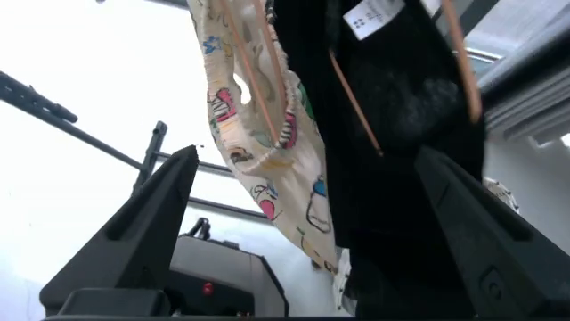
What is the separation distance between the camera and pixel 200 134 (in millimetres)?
1166

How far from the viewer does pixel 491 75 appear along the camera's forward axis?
3.656ft

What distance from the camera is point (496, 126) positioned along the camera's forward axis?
4.203 ft
